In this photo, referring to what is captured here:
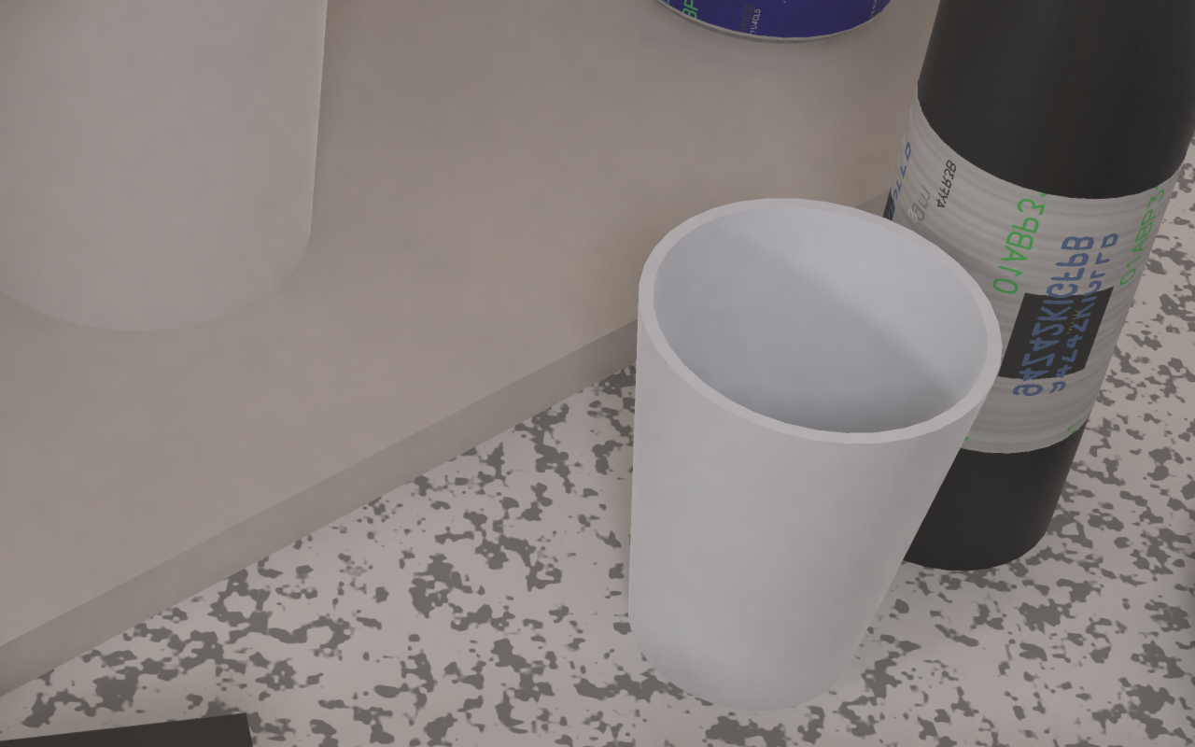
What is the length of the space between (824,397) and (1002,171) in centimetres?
7.3

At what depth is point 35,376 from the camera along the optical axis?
1.914 feet

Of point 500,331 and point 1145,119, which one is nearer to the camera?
point 1145,119

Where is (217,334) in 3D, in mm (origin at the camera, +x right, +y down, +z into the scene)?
(-92, -9, 602)

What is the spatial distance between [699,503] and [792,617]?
0.037m

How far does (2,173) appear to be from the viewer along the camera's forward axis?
0.577 meters

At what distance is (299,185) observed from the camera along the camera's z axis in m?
0.605

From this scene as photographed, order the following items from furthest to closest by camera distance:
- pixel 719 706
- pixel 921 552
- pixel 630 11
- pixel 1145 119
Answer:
pixel 630 11 > pixel 921 552 > pixel 719 706 > pixel 1145 119

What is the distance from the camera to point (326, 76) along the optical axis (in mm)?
685

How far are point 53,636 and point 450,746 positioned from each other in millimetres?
88

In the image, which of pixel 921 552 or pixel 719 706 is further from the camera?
pixel 921 552

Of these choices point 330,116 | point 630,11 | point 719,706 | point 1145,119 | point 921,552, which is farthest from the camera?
point 630,11

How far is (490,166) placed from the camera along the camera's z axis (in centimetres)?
66.5

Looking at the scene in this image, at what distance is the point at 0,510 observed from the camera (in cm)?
55.1

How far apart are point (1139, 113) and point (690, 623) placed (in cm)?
14.4

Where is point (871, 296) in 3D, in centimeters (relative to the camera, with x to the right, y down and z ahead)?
(6.0, -1.7, 54.8)

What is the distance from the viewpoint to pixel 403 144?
0.667 m

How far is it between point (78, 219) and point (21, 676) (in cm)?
10.9

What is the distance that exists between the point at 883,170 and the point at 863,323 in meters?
0.143

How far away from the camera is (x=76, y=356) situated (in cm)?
59.0

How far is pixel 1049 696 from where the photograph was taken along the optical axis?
1.883 feet

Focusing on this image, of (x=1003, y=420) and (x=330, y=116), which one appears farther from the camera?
(x=330, y=116)

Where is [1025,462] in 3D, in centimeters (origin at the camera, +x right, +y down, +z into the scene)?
(9.9, 2.1, 57.8)
